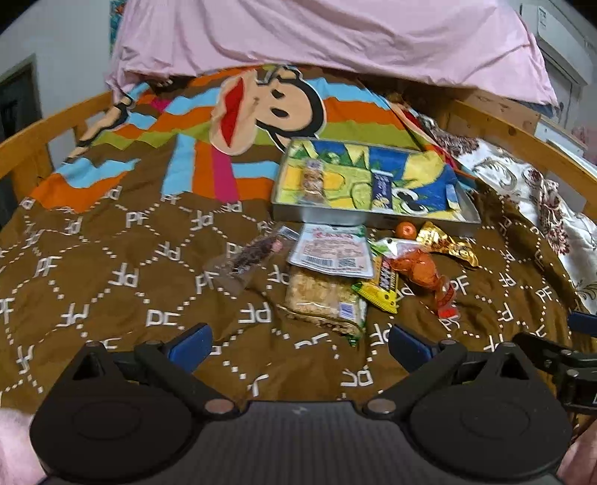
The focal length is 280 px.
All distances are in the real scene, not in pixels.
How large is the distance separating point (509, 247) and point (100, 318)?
1.911 ft

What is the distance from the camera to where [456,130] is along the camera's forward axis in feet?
2.487

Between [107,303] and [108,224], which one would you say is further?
[108,224]

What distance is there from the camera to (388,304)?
292 millimetres

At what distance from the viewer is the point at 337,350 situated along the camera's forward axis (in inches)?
9.55

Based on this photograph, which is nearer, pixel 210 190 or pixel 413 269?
pixel 413 269

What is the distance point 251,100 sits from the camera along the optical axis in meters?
0.594

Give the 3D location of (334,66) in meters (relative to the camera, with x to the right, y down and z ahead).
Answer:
(0.102, -0.581, 0.682)

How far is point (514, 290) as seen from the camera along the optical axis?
30.6cm

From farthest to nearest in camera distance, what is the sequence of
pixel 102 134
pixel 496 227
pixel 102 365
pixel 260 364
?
pixel 102 134 > pixel 496 227 > pixel 260 364 > pixel 102 365

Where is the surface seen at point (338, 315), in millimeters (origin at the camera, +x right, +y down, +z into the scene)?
(36, 54, 260)

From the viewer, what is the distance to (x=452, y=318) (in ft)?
0.952

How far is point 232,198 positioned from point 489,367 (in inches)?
16.59

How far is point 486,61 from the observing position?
0.559 m

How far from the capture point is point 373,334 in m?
0.267

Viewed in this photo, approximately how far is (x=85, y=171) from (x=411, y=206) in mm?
606

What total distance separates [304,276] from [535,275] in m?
0.358

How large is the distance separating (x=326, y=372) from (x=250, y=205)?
287mm

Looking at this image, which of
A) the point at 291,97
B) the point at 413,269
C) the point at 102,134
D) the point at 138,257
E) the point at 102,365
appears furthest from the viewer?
the point at 291,97

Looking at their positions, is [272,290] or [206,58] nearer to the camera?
[272,290]

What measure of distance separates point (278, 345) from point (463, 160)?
648mm

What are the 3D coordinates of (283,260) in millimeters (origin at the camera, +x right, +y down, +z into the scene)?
(-21, 2, 332)

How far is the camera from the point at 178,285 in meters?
0.280
